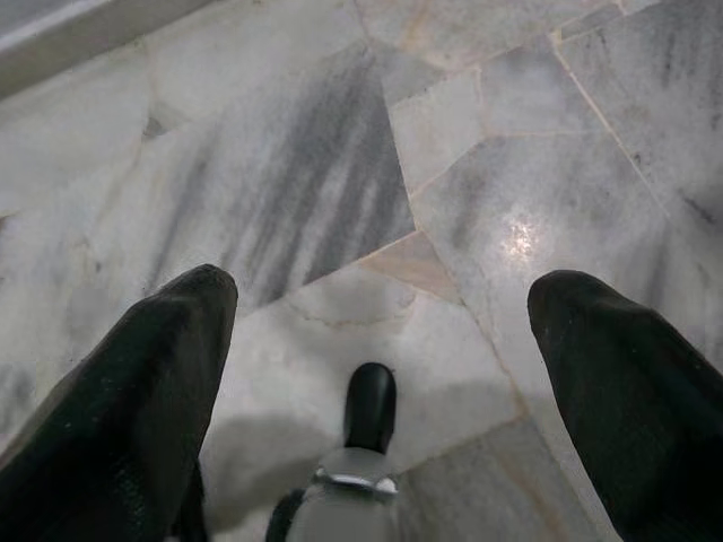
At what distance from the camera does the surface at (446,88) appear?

0.699 meters

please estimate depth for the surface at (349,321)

0.650 meters

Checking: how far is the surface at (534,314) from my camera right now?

0.104 meters

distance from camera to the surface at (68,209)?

0.716 meters

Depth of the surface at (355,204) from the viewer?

0.680 meters

